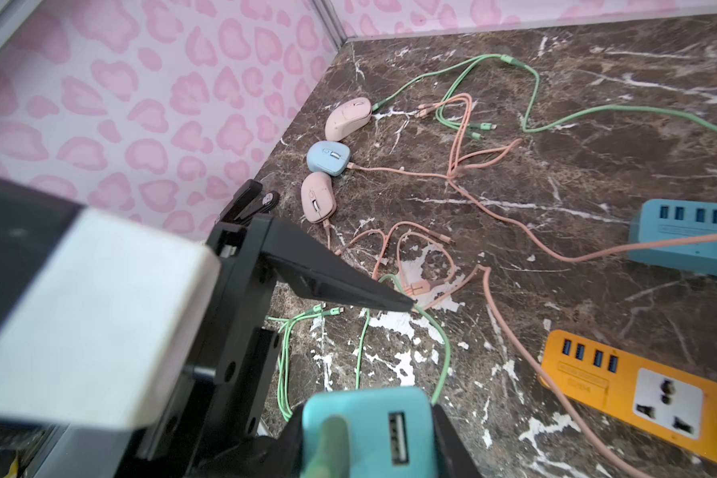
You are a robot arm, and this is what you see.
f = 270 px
Determine if the end effector, advanced 200 mm along its pointing direction, would still be short of the orange power strip at (604, 386). Answer yes or no.
no
How far forward must the end effector still travel before its fingertips come level with the blue power strip at (668, 219) in mm?
About 164 mm along the axis.
is the blue power strip at (668, 219) left of the jaws
Answer yes or no.
no
Distance of the teal charger at (387, 416) from the gripper fingertips in mm?
16 mm away.
What is the lateral distance, with direction, from the gripper tips to the orange power strip at (604, 386) in mm?
Looks like 195 mm to the right.
